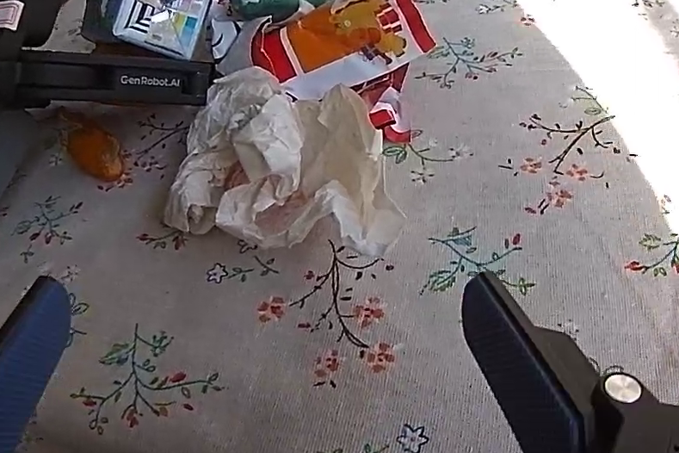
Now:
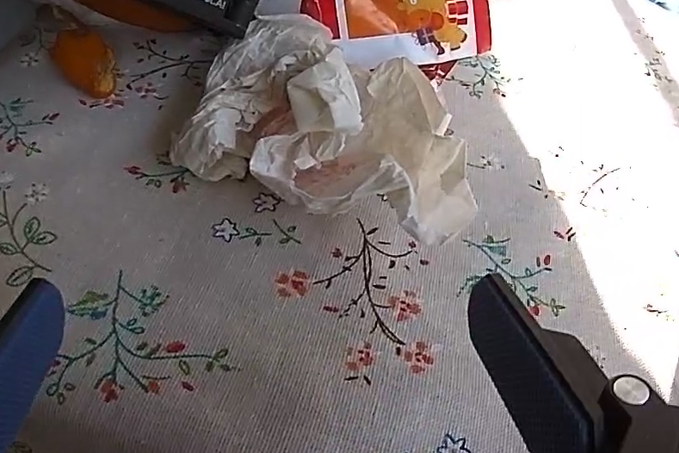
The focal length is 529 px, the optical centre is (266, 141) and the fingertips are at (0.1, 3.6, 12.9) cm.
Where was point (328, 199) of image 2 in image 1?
[277, 235]
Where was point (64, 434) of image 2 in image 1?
out of view
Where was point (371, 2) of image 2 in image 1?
[313, 35]
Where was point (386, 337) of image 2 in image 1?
[351, 343]
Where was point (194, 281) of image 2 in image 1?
[192, 321]
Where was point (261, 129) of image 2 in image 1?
[229, 182]
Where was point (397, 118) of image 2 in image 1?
[342, 142]
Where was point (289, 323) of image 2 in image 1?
[268, 344]
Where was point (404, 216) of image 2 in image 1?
[343, 239]
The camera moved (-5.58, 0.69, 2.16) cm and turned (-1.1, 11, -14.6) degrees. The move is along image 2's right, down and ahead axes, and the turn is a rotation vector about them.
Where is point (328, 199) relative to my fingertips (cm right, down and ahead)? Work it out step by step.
In image 1: (277, 235)
Lens distortion: small
With the camera's turn undone = (277, 235) rotated by (1.1, -11, 14.6) degrees = (152, 213)
Disparity in x = 152 - 328 = -176 px
Pixels from centre = 152 - 266 = -114 px
Depth = (focal length * move right - pixels from centre * move ahead) / disparity = (529 * (-5.58) - (-114) * 2.16) / (-176) = (-2951.82 - (-246.24)) / (-176) = -2705.58 / (-176) = 15.4 cm
Right of the camera = (x - centre x) * depth / focal length = (328 - 266) * 15.4 / 529 = 1.8 cm
Down from the camera = (y - centre y) * depth / focal length = (199 - 141) * 15.4 / 529 = 1.7 cm
Offset = (right, down, depth) - fingertips = (1.8, 1.7, 15.4) - (0.1, 3.6, 12.9) = (1.7, -1.9, 2.5) cm
Between the fingers? no
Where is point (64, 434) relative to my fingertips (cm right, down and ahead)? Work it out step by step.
In image 1: out of view, so can't triangulate
Estimated depth: about 12.4 cm
Right of the camera: about -5.6 cm
Down from the camera: about 8.2 cm
Offset = (right, down, depth) - fingertips = (-5.6, 8.2, 12.4) - (0.1, 3.6, 12.9) = (-5.7, 4.6, -0.5) cm
Between the fingers? no
